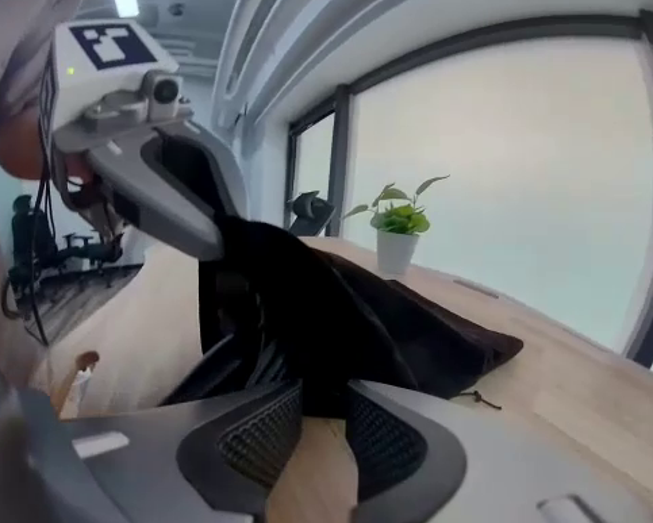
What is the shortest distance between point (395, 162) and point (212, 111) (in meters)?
2.37

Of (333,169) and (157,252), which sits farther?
(333,169)

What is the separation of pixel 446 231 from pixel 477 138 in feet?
1.37

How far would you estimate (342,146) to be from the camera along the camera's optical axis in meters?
1.32

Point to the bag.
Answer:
[372, 307]

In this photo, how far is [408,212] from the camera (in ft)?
1.48

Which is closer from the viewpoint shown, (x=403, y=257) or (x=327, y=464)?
(x=327, y=464)

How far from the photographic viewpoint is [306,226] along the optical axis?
111.9 cm

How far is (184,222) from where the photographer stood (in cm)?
9.0

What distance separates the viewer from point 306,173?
1882 millimetres

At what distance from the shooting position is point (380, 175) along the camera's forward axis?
1147mm

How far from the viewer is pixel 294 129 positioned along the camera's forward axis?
191.4 cm

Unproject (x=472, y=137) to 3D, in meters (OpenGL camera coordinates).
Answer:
(0.595, 0.528, -0.678)

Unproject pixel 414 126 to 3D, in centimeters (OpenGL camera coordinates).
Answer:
(44.0, 69.7, -90.8)

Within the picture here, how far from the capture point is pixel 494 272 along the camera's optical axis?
0.67 metres

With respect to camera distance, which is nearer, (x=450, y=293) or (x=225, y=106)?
(x=450, y=293)

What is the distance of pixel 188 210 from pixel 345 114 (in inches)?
61.03

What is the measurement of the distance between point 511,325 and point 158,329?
513mm
